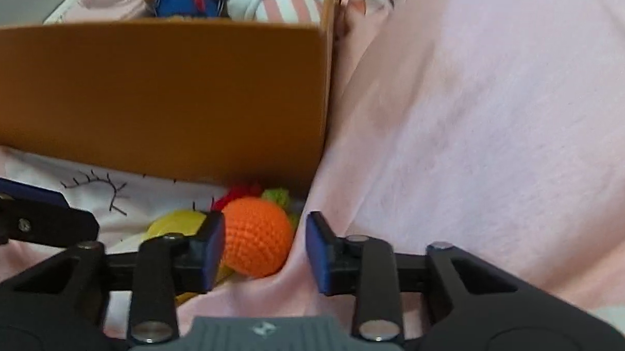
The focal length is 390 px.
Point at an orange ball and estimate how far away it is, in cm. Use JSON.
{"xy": [255, 237], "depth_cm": 18.6}
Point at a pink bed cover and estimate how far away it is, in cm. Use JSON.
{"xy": [505, 90], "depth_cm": 12.9}
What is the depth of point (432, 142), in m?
0.147
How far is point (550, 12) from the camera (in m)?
0.134
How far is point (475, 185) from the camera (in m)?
0.121
